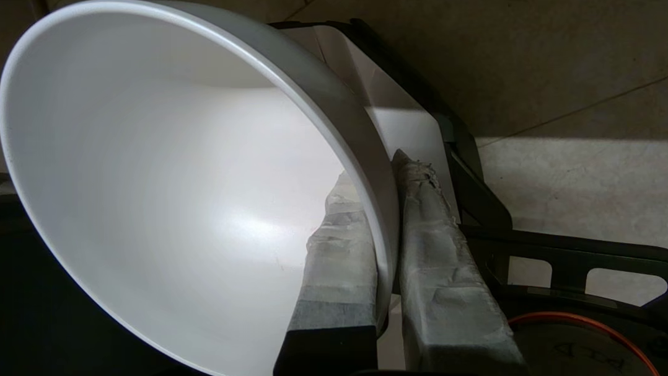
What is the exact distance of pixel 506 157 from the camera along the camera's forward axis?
23.87 inches

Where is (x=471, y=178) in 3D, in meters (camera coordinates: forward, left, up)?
(0.426, -0.151, 0.010)

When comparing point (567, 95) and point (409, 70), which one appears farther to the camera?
point (567, 95)

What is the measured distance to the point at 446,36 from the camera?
58.9cm

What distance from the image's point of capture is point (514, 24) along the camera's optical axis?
0.545 m

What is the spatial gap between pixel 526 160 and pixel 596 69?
0.500ft

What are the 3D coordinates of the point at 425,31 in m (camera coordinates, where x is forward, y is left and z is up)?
(0.601, -0.141, 0.238)

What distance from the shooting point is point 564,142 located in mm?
563

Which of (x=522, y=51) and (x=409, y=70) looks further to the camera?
(x=522, y=51)

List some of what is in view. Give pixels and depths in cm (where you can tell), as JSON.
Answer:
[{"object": "pale tiled floor", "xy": [572, 172], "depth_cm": 57.0}, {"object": "white bowl", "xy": [157, 203]}]

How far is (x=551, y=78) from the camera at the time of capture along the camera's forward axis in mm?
545

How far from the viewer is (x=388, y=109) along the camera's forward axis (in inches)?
16.17

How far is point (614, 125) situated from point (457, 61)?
23.6cm

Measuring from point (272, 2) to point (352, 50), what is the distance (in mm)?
356

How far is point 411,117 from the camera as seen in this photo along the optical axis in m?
0.410

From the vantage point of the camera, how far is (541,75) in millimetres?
550

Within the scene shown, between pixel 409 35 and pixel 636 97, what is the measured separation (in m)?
0.326

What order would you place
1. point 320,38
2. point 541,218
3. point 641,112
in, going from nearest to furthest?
point 320,38, point 641,112, point 541,218
